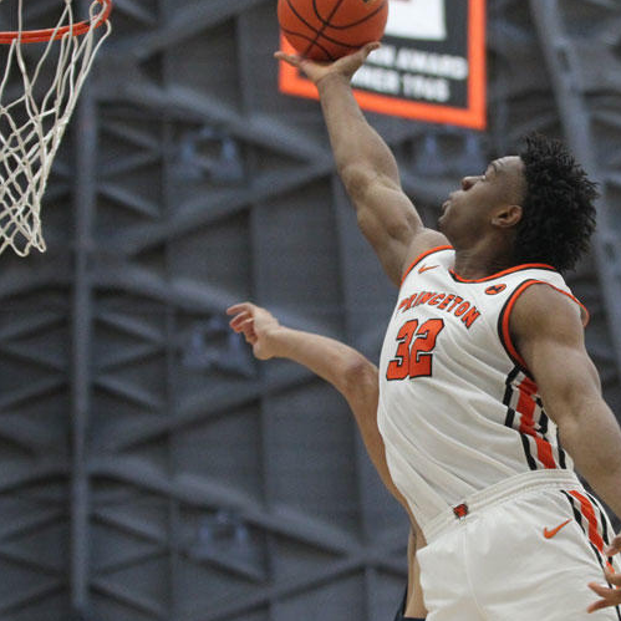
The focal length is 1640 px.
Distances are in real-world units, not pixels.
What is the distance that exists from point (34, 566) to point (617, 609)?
1516 cm

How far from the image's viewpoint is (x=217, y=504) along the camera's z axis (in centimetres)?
1839

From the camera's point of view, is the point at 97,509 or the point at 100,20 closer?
the point at 100,20

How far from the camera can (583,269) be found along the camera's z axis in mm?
18515

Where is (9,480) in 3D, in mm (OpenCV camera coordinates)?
(-3352, 1898, 18189)

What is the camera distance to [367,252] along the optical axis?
18668 mm

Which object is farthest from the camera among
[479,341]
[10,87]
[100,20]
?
[10,87]

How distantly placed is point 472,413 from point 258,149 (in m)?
14.7

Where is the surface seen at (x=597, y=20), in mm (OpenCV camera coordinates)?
(3213, -3242, 18351)

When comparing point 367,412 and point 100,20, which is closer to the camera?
point 367,412

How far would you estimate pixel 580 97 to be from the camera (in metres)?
18.2

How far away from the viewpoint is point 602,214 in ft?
61.0

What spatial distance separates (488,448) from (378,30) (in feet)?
5.92

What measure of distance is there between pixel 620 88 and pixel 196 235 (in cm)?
500

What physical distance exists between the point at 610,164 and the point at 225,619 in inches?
264

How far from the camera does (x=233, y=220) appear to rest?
60.9 ft

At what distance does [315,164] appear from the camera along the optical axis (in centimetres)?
1841

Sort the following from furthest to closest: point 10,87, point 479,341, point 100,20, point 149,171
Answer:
point 149,171 → point 10,87 → point 100,20 → point 479,341

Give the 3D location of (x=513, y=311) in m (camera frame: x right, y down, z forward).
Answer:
(0.48, 0.00, 3.92)

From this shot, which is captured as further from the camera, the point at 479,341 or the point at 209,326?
the point at 209,326

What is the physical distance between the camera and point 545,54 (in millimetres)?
17998

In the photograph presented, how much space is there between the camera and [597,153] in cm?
1858

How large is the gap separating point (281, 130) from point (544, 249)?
14.3m
